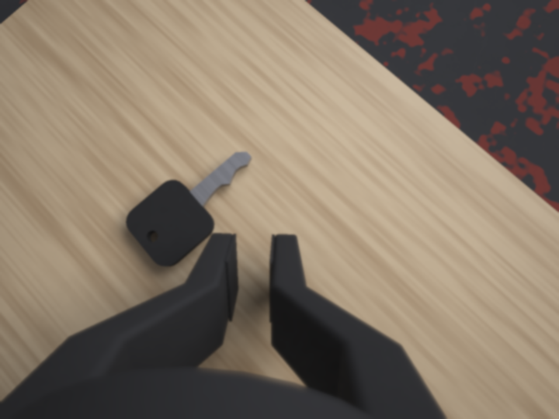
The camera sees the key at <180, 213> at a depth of five inches.
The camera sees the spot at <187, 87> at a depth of five inches.
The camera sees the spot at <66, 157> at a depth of five inches.
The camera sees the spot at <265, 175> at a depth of five inches.
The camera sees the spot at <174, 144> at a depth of five inches.
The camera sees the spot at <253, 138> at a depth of five inches.
